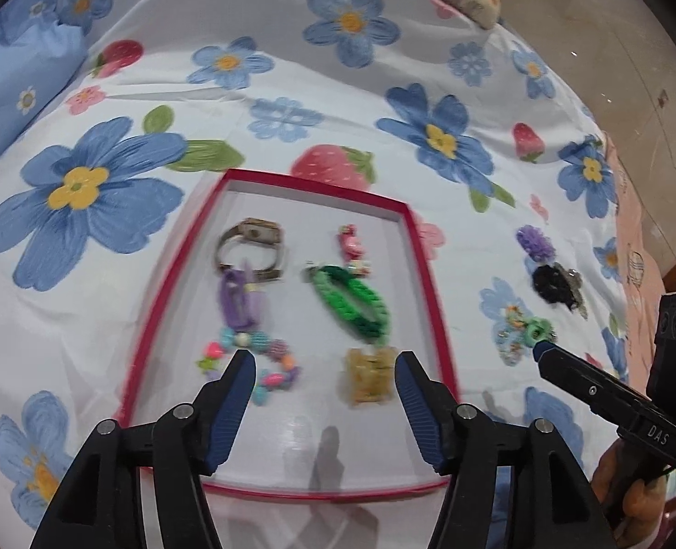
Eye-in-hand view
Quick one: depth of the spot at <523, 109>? 50.5 centimeters
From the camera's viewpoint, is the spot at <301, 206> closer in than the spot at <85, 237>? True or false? false
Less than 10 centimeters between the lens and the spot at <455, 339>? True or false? false
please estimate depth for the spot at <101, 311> 16.2 centimeters
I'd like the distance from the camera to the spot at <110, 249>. 19.3 centimeters
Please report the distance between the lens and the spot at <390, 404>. 19.1 centimeters
